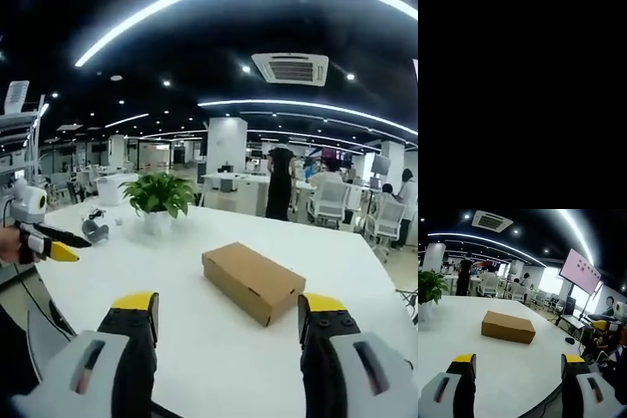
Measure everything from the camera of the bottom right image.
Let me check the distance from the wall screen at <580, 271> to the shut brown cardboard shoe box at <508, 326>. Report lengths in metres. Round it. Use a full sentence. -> As the crow flies, the wall screen at <580, 271> to the shut brown cardboard shoe box at <508, 326> is 0.96 m.
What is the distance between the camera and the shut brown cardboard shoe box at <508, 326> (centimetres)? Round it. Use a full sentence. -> The depth of the shut brown cardboard shoe box at <508, 326> is 48 cm.
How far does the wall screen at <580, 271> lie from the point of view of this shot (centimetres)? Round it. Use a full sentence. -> The wall screen at <580, 271> sits 75 cm from the camera.
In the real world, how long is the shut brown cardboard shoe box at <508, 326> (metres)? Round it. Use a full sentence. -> The maximum extent of the shut brown cardboard shoe box at <508, 326> is roughly 0.29 m.
